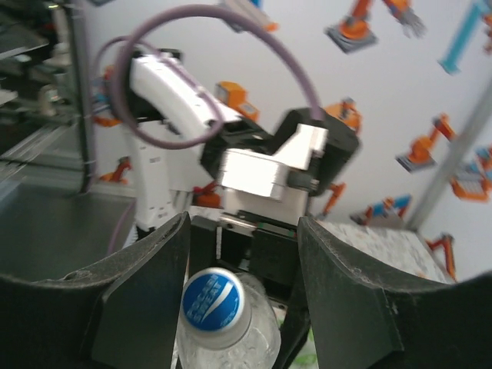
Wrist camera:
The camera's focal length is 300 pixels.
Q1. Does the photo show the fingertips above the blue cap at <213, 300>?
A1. yes

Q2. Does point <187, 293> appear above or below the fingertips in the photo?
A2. below

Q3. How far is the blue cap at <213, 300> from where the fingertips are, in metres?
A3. 0.040 metres

